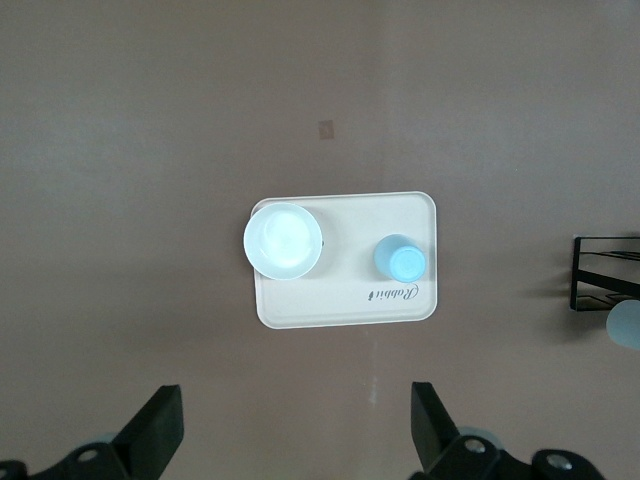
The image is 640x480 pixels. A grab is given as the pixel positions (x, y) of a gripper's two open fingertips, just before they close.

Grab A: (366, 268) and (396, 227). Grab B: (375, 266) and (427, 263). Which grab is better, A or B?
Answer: B

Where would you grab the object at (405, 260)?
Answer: [[384, 280], [413, 237]]

